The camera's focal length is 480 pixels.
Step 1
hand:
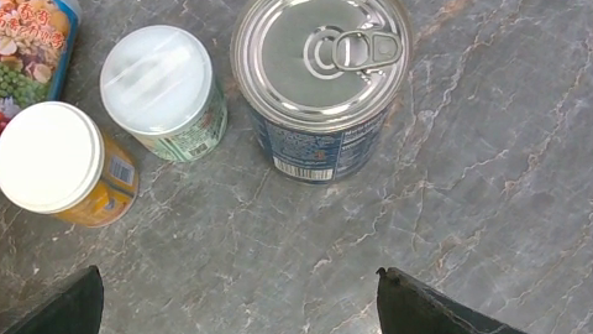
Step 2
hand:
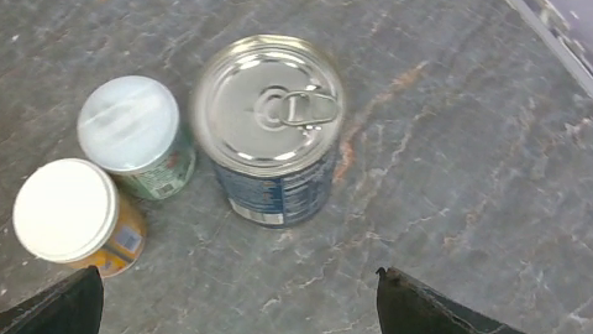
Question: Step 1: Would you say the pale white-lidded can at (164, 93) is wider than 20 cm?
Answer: No.

